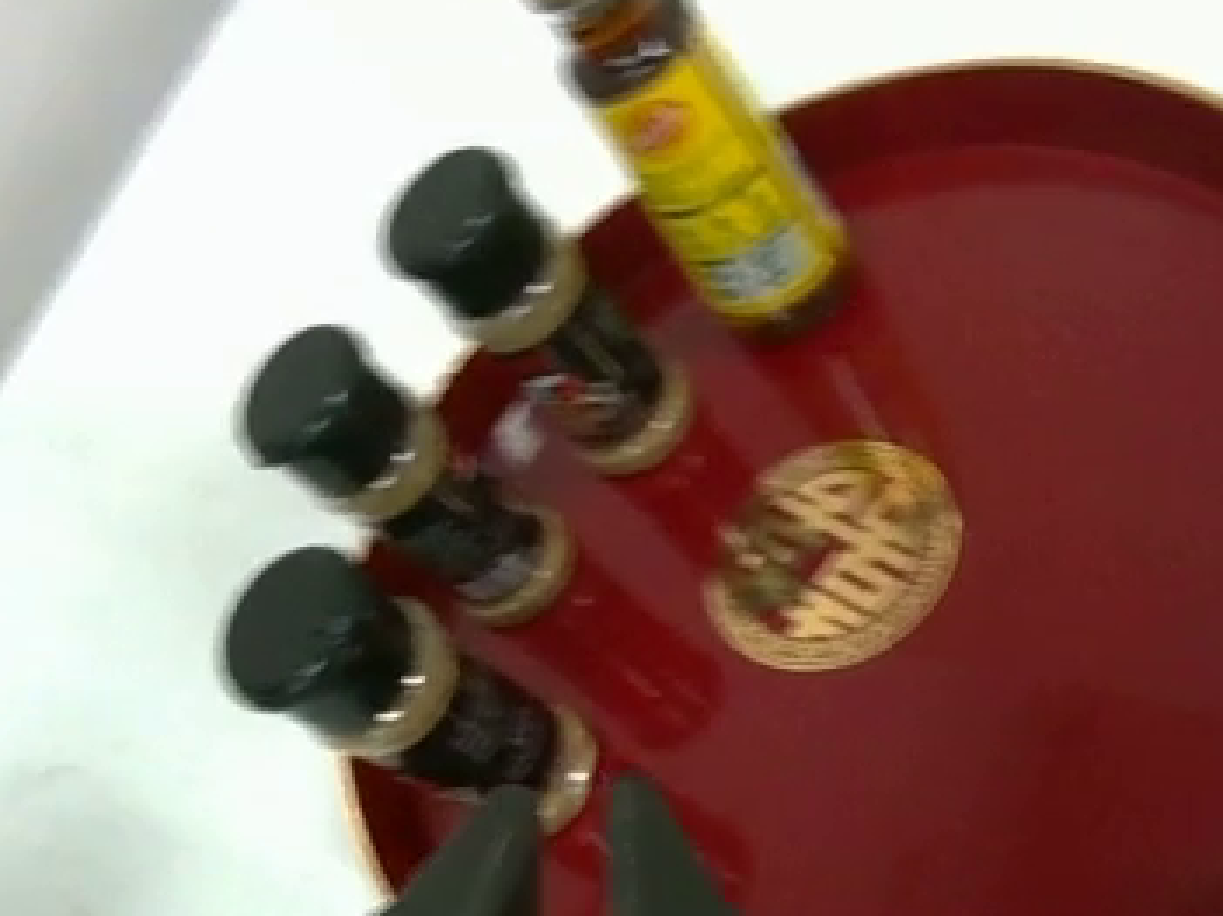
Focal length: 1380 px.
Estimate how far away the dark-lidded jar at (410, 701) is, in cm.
33.1
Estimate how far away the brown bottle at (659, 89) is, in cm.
34.8
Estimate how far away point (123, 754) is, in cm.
49.5
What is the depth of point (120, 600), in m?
0.54
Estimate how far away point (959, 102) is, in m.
0.40
